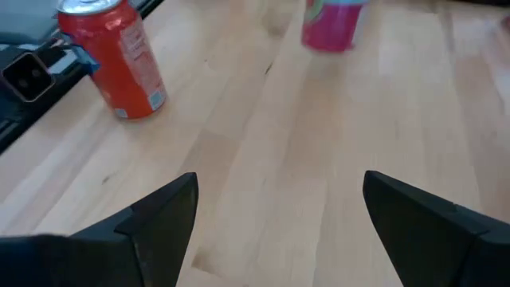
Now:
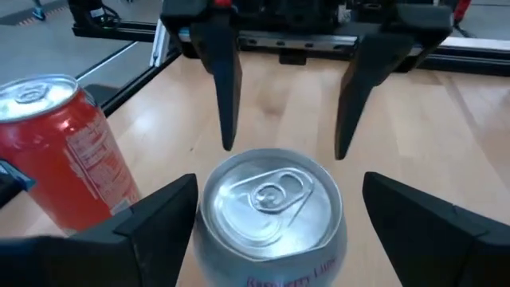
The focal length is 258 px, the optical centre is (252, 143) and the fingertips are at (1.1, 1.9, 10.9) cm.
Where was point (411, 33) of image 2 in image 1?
out of view
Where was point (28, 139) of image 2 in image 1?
[93, 30]
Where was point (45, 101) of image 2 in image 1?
[102, 2]
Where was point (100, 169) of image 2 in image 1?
[141, 61]
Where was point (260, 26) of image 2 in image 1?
out of view
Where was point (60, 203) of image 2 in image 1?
[114, 86]
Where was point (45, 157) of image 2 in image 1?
[106, 45]
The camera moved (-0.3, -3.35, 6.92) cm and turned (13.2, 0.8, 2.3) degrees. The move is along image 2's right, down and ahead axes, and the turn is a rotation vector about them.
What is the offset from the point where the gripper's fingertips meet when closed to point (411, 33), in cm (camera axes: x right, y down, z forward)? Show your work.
Match in image 1: out of view, so can't triangulate
Depth ≈ 15.0 cm
Right of the camera ≈ 9.4 cm
Down from the camera ≈ -6.5 cm
Offset = (right, down, depth) − fingertips = (9.4, -6.5, 15.0) − (1.1, 1.9, 10.9) = (8.3, -8.4, 4.1) cm
Between the fingers? no
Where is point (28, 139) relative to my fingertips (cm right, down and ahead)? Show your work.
Match in image 1: (93, 30)
Lens distortion: small
Without the rotation = (93, 30) rotated by (-13.2, -0.8, -2.3) degrees = (96, 101)
Shift in x = 96 − 28 = 68 px
Pixels from centre = 96 − 252 = -156 px
Depth = (focal length × move right − pixels from centre × move ahead) / shift = (258 × (-0.3) − (-156) × 6.92) / 68 = (-77.4 − (-1079.52)) / 68 = 1002.12 / 68 = 14.7 cm
Right of the camera ≈ -13.0 cm
Down from the camera ≈ -0.2 cm
Offset = (right, down, depth) − fingertips = (-13.0, -0.2, 14.7) − (1.1, 1.9, 10.9) = (-14.1, -2.1, 3.8) cm
Between the fingers? no
